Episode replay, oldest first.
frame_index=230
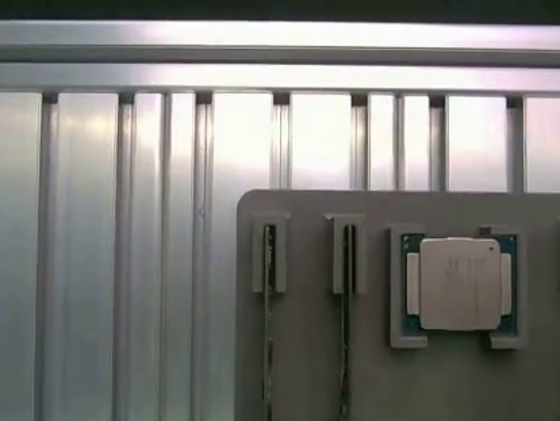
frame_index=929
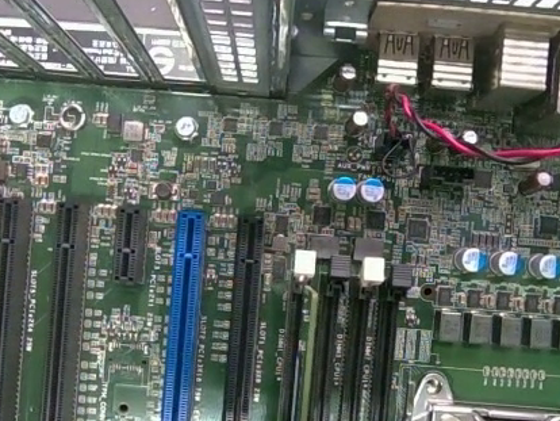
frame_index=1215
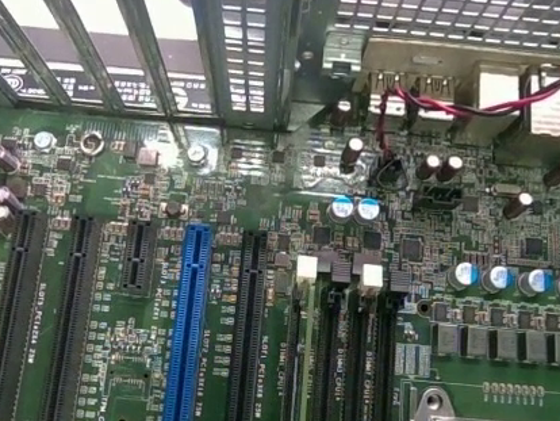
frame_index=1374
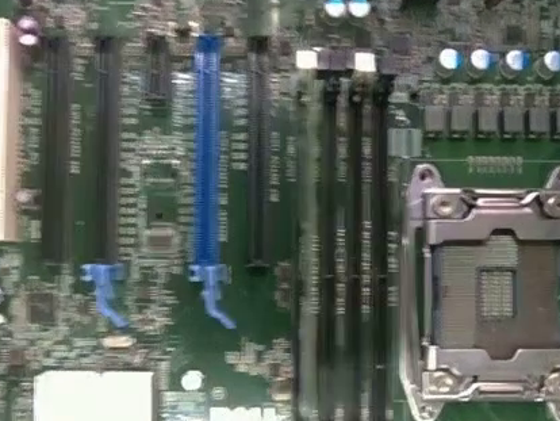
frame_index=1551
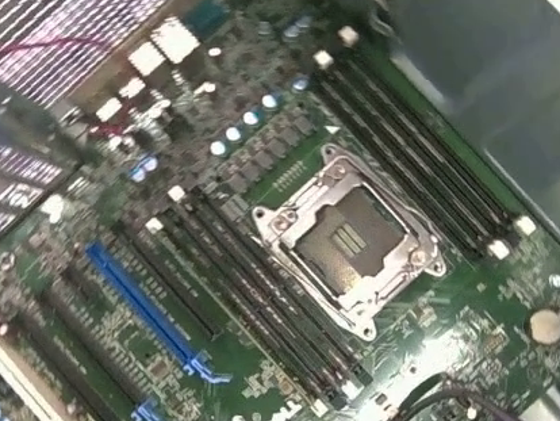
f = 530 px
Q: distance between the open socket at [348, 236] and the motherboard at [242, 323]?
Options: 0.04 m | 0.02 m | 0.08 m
0.08 m
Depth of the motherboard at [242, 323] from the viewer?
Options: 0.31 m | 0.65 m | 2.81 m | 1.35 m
0.31 m
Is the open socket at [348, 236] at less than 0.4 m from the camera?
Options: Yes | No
Yes
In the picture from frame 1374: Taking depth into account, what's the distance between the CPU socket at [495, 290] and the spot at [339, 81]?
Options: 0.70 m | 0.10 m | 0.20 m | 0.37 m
0.10 m
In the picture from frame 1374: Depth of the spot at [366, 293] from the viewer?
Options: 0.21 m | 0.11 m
0.21 m
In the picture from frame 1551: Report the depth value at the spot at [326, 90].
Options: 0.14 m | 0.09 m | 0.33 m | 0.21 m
0.33 m
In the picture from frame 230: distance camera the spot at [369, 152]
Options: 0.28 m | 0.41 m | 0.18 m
0.28 m
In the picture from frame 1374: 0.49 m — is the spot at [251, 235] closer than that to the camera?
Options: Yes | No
Yes
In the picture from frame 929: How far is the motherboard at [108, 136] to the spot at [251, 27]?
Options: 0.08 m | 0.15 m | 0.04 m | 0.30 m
0.08 m
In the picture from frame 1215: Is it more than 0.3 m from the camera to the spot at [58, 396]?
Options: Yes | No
No
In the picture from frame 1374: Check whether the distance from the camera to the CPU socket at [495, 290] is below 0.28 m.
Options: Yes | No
Yes
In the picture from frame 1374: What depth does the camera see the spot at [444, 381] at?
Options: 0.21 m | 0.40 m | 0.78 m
0.21 m
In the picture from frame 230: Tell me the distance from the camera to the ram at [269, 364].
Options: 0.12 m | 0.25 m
0.25 m
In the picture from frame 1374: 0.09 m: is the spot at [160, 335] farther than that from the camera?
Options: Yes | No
Yes
